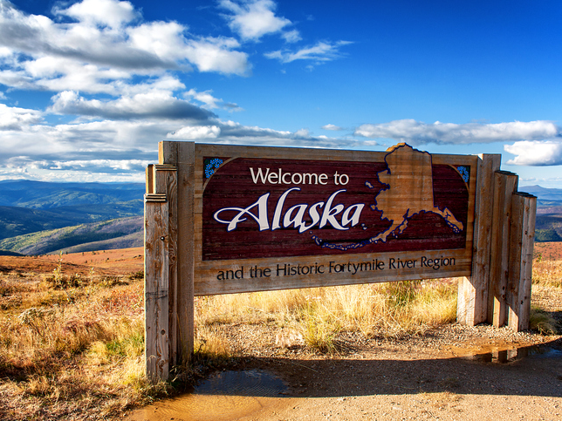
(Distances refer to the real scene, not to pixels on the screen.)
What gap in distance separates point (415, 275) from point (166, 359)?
149 inches

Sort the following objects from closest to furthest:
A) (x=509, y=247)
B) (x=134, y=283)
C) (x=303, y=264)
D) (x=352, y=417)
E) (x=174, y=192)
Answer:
(x=352, y=417), (x=174, y=192), (x=303, y=264), (x=509, y=247), (x=134, y=283)

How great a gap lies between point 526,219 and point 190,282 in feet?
16.8

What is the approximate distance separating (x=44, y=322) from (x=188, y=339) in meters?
2.44

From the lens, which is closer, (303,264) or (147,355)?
(147,355)

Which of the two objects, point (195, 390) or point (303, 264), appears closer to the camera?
point (195, 390)

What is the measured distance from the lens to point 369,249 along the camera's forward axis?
215 inches

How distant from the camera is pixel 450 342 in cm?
552

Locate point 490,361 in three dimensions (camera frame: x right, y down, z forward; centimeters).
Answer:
(271, 195, 487)

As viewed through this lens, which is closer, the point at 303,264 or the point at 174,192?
the point at 174,192

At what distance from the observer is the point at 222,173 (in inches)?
183

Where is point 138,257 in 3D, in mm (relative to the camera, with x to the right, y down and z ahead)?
(-18101, 5969, 46402)

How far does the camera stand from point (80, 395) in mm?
3629

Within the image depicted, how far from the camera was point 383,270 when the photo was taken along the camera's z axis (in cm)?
556

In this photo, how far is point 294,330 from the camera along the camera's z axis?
18.5 ft

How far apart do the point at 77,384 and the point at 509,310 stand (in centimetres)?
618

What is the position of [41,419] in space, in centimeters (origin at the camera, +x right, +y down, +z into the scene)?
(-213, 186, 323)

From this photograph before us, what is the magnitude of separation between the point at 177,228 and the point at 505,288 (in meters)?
5.22

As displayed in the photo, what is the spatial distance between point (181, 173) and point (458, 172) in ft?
13.9

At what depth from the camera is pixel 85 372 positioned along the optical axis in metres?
4.07

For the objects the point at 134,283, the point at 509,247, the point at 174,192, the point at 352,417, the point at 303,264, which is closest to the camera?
the point at 352,417

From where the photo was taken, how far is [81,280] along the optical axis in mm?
11272

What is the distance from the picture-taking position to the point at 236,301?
278 inches
